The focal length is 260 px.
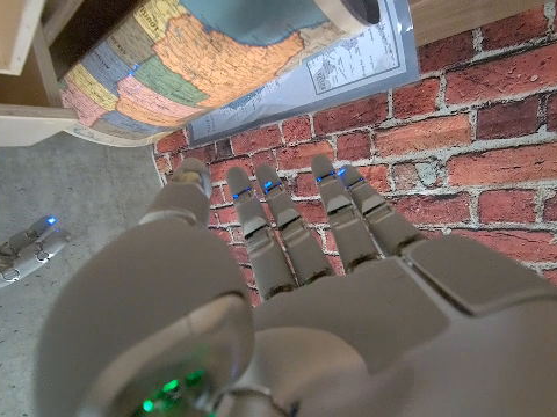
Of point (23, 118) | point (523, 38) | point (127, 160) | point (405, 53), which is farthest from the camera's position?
point (127, 160)

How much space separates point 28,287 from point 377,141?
1089 millimetres

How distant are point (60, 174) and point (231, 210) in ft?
1.838

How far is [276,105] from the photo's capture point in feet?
1.412

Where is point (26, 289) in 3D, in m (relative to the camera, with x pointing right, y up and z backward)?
(-0.768, -0.229, -0.840)

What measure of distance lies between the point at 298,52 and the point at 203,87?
10.3cm

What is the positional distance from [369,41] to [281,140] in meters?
0.429

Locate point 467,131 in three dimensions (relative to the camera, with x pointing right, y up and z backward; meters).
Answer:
(0.357, 0.134, -0.461)

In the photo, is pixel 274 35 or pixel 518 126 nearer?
pixel 274 35

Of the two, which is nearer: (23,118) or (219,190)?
(23,118)

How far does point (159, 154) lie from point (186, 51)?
95.8cm

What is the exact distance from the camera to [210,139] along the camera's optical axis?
0.545 metres

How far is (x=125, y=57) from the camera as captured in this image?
0.241 metres

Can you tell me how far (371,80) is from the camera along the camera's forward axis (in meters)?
0.340

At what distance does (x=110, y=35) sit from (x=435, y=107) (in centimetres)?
51.6

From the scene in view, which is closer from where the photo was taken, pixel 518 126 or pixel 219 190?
pixel 518 126

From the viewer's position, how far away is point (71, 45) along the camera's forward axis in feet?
1.143

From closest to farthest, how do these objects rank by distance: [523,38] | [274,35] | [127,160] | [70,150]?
[274,35] < [523,38] < [70,150] < [127,160]

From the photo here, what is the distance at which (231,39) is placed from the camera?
0.196m

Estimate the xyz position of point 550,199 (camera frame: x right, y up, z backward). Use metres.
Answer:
(0.474, 0.014, -0.409)

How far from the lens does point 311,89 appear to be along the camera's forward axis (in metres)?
0.388

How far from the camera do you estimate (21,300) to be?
2.728ft

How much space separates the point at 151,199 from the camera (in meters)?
1.088
